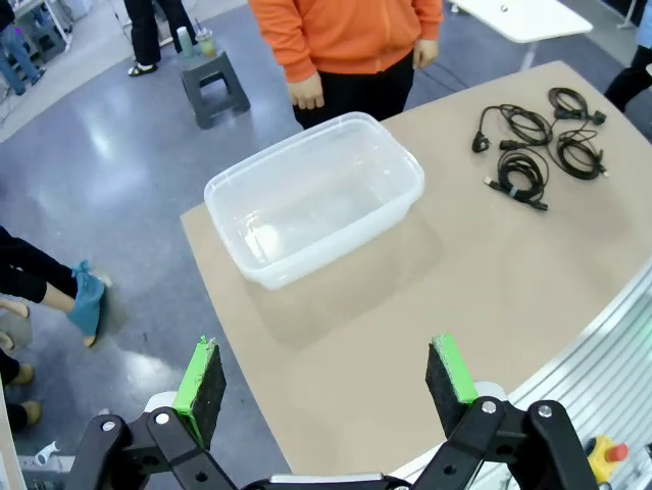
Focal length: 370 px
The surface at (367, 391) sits 538 mm from the camera.
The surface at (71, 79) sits 2648 mm from the camera.
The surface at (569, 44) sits 2297 mm from the camera.
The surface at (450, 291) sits 603 mm from the camera.
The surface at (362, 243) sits 644 mm from the camera.
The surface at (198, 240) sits 682 mm from the camera.
